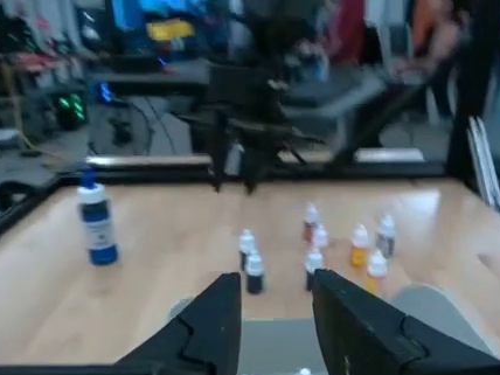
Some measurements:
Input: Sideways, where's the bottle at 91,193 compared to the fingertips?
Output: 174 millimetres to the left
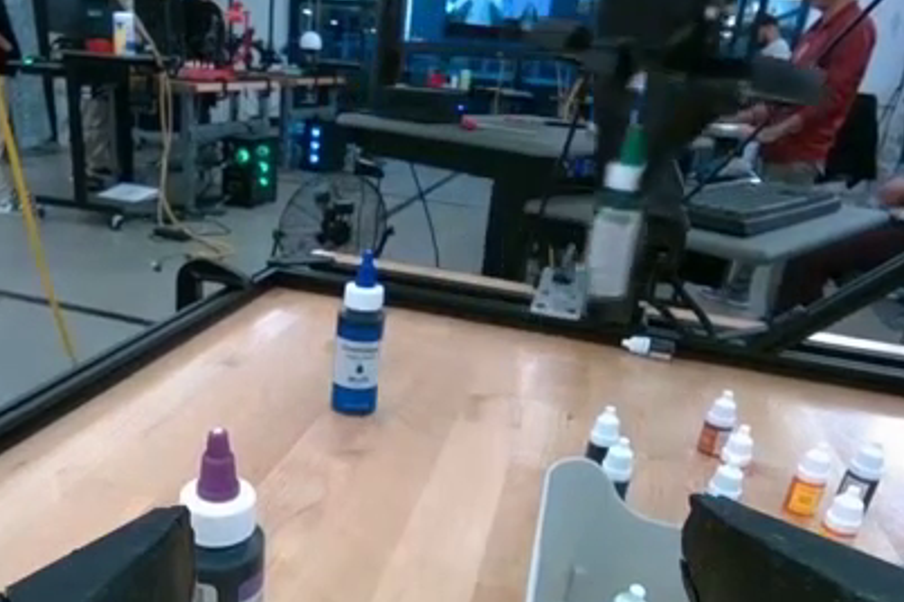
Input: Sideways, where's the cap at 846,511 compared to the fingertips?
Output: 247 millimetres to the right
